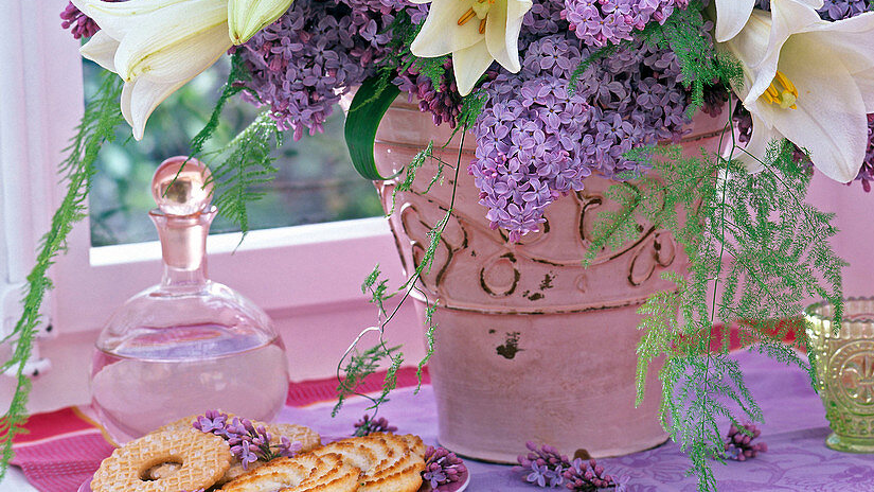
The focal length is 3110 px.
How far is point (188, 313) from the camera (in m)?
2.048
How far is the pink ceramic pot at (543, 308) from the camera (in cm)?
198.3
